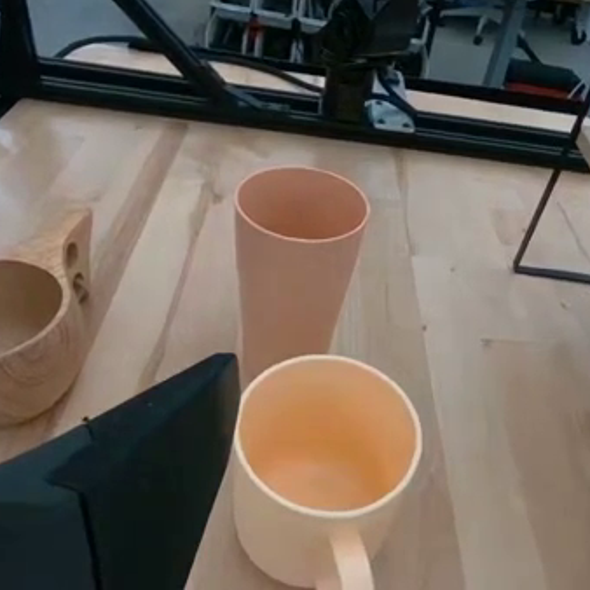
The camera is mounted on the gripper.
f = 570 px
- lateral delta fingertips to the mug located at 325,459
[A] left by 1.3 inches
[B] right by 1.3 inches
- [A]
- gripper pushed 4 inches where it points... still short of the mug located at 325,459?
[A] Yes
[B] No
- [A]
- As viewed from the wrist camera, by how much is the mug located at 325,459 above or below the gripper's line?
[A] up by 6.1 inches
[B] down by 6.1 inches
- [B]
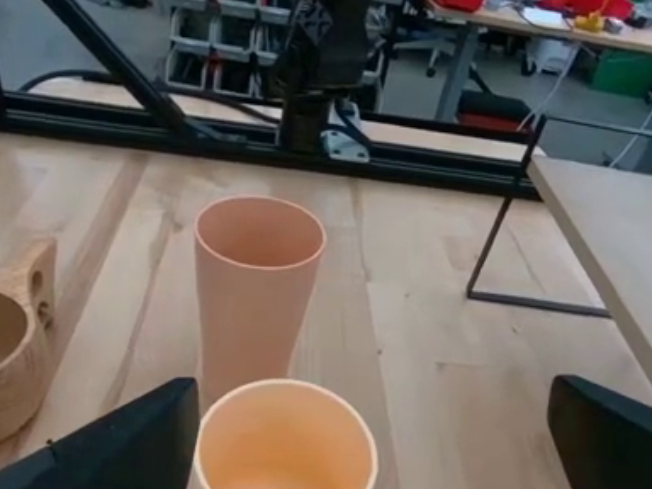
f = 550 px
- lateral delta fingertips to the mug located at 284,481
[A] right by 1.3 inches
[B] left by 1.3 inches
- [B]
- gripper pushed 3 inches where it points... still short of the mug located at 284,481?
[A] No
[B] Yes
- [B]
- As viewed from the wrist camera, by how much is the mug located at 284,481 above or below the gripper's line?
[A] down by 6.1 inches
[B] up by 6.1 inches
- [A]
